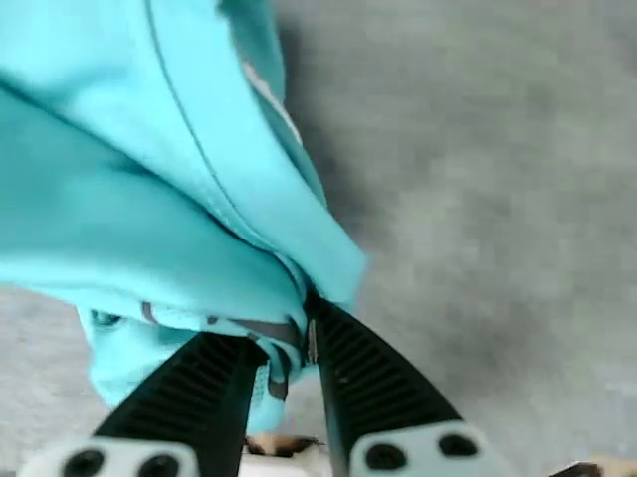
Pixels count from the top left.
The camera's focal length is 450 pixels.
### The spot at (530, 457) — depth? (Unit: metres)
0.277 m

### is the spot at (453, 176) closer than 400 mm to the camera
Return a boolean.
true

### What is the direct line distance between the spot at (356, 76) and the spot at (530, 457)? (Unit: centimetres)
25.7 cm

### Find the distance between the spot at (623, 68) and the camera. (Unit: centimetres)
15.1 cm

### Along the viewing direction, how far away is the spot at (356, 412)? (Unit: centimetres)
8.5 cm

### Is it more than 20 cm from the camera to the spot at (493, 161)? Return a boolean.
false

